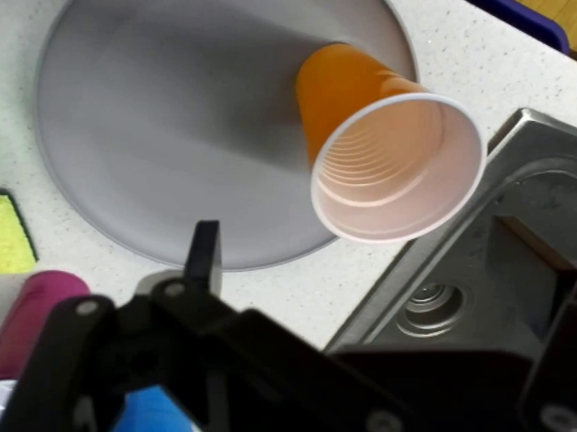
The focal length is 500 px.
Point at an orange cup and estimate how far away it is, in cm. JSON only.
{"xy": [394, 135], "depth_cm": 31.7}
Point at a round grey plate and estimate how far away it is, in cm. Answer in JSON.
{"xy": [189, 32], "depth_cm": 31.7}
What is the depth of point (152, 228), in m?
0.40
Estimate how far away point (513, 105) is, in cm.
37.9
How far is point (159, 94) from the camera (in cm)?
33.9
